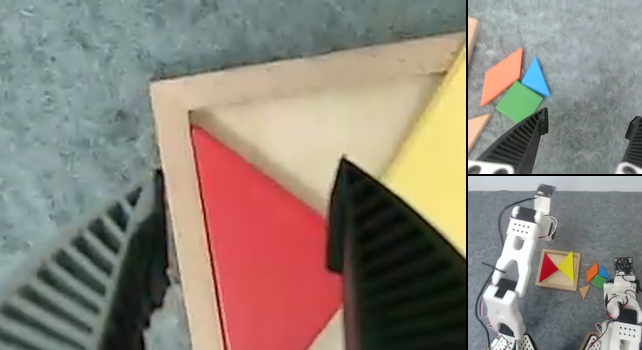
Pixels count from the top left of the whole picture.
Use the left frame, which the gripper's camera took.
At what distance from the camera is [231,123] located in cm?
22.3

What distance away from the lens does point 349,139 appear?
223mm

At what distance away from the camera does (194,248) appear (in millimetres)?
234

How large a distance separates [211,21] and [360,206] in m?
0.109

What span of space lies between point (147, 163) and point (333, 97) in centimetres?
5.9

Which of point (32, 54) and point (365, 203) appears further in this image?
point (32, 54)

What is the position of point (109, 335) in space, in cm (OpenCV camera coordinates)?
(-1.5, 1.9, 9.5)

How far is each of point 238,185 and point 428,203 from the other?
5.7cm

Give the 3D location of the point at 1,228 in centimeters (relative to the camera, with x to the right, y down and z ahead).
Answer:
(-7.1, 1.6, 23.5)

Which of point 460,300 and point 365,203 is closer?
point 460,300

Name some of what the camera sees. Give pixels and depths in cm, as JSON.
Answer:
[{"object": "red triangle", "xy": [269, 268], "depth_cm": 23.4}]

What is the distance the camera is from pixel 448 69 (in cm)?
21.3

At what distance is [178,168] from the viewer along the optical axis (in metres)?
0.226

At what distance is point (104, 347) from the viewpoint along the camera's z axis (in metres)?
0.094

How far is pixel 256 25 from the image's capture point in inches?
8.43

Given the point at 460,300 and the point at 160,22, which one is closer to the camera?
the point at 460,300

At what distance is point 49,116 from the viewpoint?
0.224m

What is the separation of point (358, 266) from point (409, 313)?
1.2 cm
